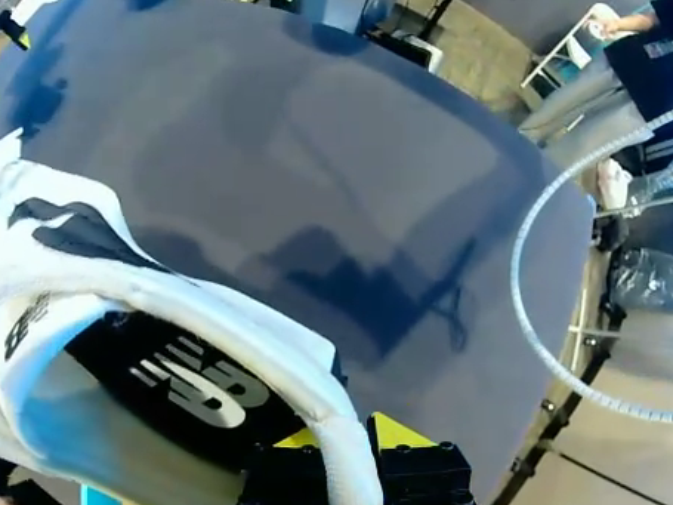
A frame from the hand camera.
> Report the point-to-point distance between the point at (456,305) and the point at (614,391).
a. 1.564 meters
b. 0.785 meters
a
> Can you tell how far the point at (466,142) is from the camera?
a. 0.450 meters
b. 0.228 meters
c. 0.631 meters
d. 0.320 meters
a
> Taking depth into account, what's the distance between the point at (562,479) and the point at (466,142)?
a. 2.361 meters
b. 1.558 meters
b
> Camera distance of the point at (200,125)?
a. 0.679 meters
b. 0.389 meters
b
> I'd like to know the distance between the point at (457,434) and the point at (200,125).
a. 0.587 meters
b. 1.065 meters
a
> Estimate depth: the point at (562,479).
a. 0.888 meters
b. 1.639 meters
a
